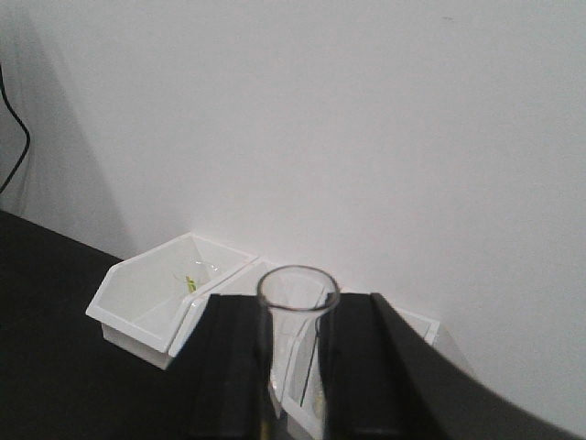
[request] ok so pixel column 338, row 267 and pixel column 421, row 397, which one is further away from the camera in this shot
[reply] Pixel column 338, row 267.
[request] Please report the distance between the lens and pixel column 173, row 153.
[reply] About 84.0 cm.
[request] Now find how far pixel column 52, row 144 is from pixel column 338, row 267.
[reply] About 68.6 cm.
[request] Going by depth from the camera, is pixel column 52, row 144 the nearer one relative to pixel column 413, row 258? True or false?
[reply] False.
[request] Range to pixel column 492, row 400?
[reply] About 7.4 cm.
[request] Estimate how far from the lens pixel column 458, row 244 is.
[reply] About 63.8 cm.
